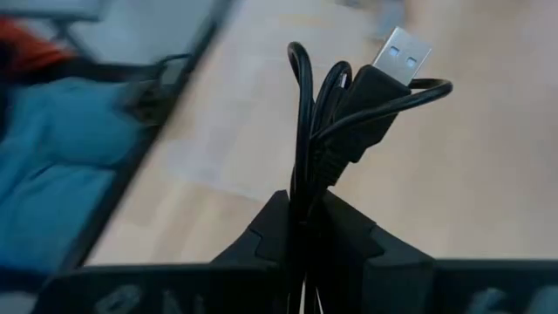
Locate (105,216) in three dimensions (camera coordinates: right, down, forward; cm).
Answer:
(-20.1, 7.0, 32.9)

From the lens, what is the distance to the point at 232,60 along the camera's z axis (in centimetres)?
38.3

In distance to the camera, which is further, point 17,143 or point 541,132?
point 17,143

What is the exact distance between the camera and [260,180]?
31.2 cm

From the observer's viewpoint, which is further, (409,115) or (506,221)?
(409,115)

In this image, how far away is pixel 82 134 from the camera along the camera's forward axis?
583 mm

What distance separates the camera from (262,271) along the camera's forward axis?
0.119 feet

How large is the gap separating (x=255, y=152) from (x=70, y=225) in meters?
0.428

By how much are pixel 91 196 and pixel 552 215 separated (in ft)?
2.190

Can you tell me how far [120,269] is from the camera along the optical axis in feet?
0.112

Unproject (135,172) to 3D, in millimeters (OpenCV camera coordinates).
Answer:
(-174, 18, 347)

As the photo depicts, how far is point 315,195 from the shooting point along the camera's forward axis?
94 millimetres

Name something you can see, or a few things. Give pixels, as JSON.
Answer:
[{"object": "black USB-C cable", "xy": [324, 131]}, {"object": "metal plug", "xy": [401, 52]}]

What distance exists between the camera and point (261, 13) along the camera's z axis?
1.337 feet

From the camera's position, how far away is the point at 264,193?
0.306m

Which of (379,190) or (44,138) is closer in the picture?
(379,190)

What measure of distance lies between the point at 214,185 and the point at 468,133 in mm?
277

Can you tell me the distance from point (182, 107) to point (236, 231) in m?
0.180
